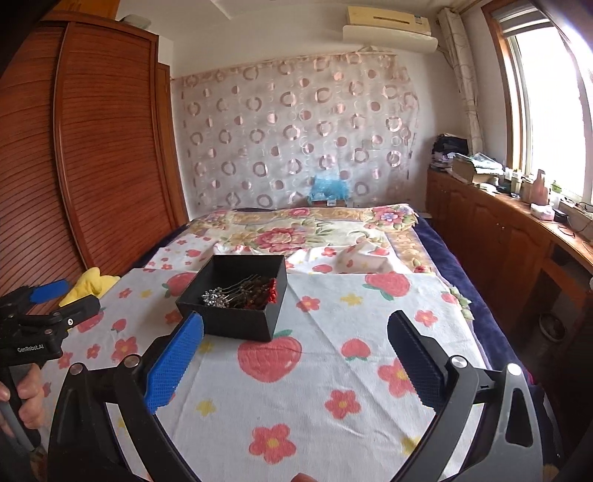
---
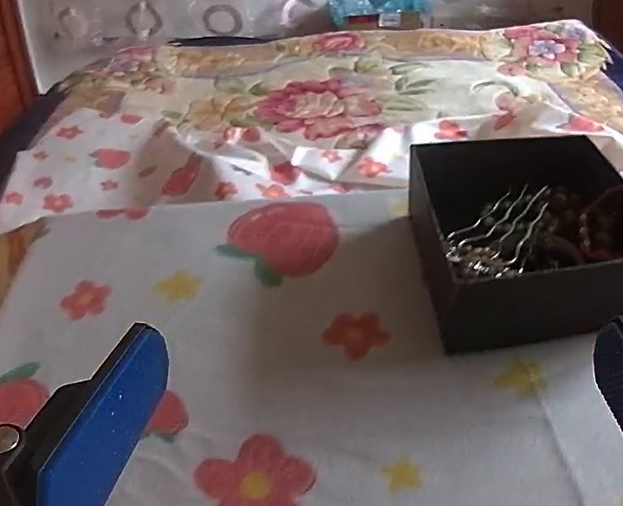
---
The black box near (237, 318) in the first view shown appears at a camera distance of 26 cm.
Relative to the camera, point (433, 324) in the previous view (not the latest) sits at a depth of 26 cm.
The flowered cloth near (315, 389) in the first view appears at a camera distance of 21 cm.
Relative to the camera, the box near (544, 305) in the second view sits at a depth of 25 cm.
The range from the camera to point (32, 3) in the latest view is 184 cm.
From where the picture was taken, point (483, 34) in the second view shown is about 133 cm away.
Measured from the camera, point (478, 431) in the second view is 24 cm away.
